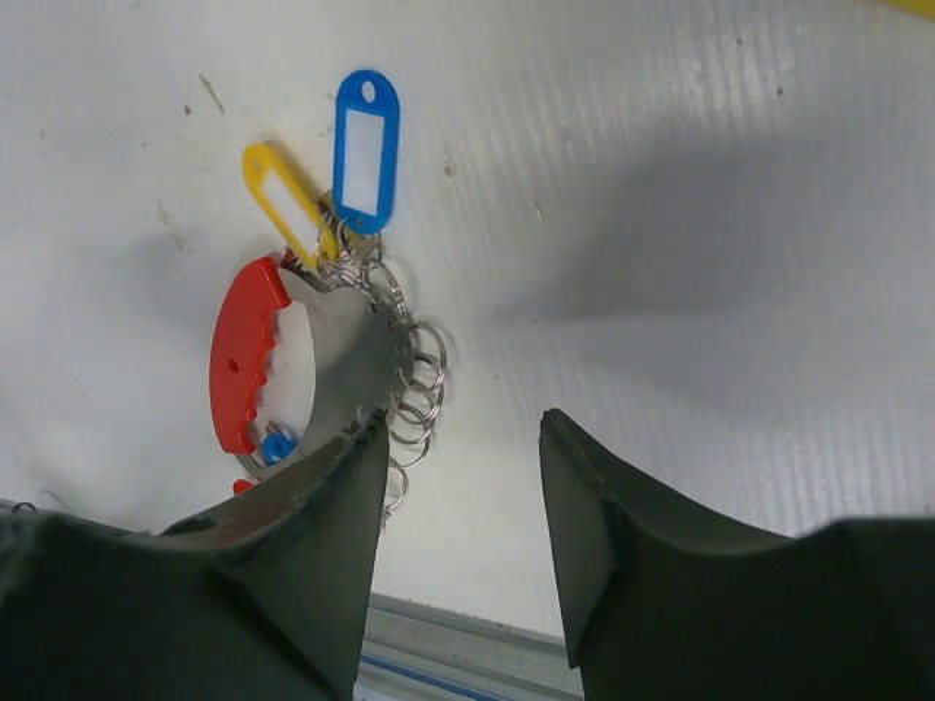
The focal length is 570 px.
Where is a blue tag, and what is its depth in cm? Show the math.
Position in the image: (368, 102)
Endpoints: (362, 234), (369, 70)
Apparent size = sqrt((369 - 362)^2 + (234 - 70)^2) = 164 px
True size ≈ 4.8 cm
Depth = focal length * true size / apparent size = 570 * 4.8 / 164 = 16.7 cm
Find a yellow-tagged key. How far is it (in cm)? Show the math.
Position in the image: (278, 190)
Endpoints: (247, 147), (327, 259)
Apparent size = sqrt((327 - 247)^2 + (259 - 147)^2) = 138 px
True size ≈ 4.6 cm
Depth = focal length * true size / apparent size = 570 * 4.6 / 138 = 19.0 cm
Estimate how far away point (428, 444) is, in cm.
21.7
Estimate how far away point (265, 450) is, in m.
0.269
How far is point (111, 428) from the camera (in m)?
0.367
